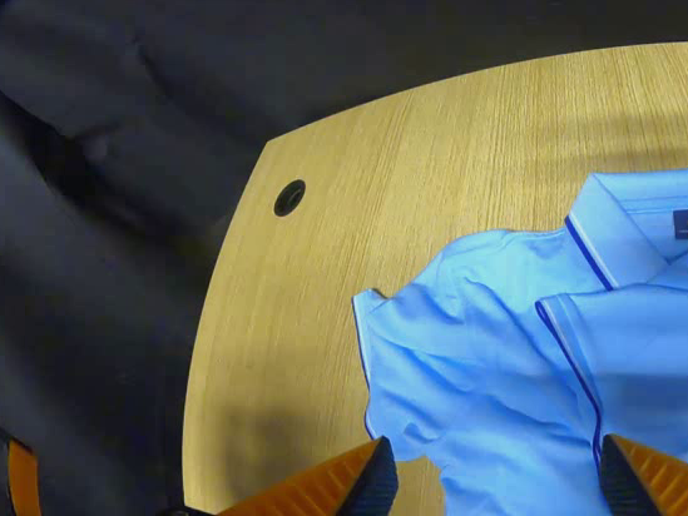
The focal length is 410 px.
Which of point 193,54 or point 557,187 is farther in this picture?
point 193,54

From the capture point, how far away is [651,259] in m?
0.187

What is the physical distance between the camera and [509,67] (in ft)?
1.154

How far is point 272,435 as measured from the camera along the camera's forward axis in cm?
36.4

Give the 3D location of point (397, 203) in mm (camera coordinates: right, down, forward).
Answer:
(48, -57, 366)

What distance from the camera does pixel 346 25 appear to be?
36.8cm

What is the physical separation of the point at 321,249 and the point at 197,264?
0.527 metres

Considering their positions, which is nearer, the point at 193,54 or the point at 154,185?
the point at 193,54

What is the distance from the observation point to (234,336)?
1.546 feet

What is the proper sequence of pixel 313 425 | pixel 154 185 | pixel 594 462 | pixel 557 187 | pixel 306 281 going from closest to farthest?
pixel 594 462, pixel 557 187, pixel 313 425, pixel 306 281, pixel 154 185

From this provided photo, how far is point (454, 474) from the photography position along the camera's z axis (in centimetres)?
22.2

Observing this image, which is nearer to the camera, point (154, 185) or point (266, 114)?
point (266, 114)

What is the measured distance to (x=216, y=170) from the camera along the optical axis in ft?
2.532

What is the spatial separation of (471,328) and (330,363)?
0.145 meters

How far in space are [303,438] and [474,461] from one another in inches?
6.77

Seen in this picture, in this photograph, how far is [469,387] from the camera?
9.42 inches

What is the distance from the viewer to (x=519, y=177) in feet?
0.945

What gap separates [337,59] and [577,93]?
0.908ft

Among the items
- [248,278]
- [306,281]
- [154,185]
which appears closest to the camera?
[306,281]

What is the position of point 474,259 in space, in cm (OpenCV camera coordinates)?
(9.1, 0.1, 27.1)

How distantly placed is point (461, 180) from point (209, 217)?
0.649 meters

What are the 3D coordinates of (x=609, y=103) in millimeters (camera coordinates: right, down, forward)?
(207, -155, 257)

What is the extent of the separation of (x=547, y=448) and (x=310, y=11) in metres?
0.497
